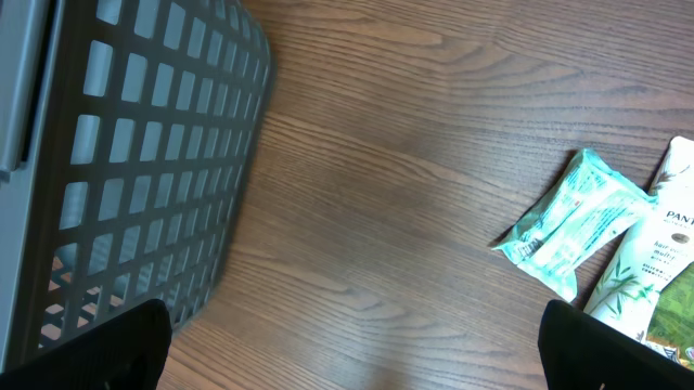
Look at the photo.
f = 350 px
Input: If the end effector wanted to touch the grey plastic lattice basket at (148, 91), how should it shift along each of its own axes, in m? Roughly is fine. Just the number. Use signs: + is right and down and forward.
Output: [-0.12, -0.04, +0.14]
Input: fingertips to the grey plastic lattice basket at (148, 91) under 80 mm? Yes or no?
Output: No.
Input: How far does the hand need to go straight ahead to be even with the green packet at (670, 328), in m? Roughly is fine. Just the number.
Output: 0.15
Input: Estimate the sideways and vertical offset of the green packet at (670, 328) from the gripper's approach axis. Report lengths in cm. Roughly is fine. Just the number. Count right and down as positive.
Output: [+28, +17]
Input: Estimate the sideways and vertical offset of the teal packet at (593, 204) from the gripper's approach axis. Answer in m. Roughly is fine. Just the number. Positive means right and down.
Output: [+0.21, +0.07]
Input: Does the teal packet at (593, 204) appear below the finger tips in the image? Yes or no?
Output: No.
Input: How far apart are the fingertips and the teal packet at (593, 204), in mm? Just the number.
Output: 302
